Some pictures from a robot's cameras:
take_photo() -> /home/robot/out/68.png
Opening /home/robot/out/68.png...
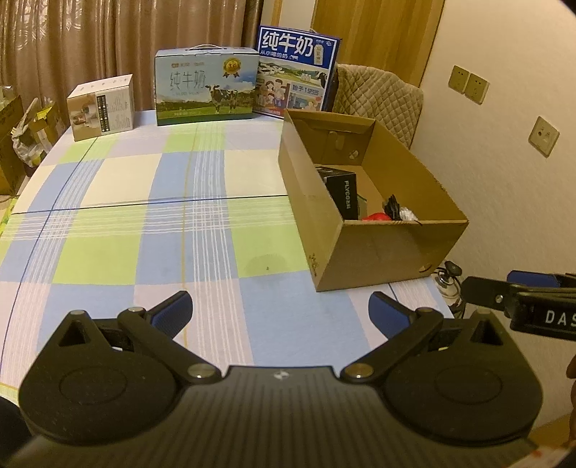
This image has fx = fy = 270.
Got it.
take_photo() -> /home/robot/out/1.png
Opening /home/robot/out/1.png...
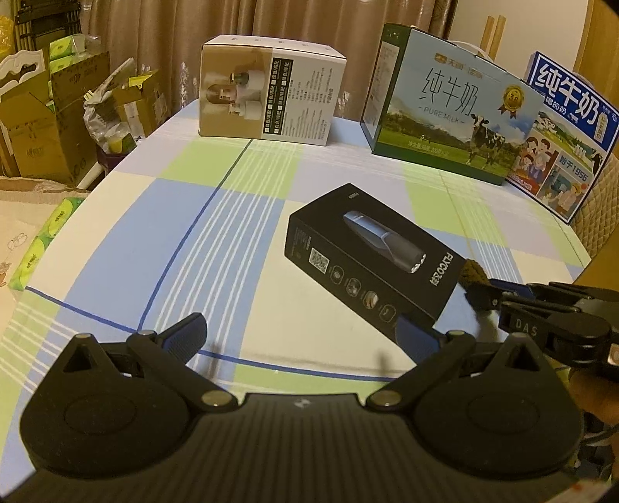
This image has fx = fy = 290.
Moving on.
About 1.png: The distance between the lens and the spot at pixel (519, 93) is 31 centimetres.
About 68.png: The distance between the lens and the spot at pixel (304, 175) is 39 centimetres.
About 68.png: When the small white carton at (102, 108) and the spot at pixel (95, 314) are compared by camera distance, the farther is the small white carton at (102, 108).
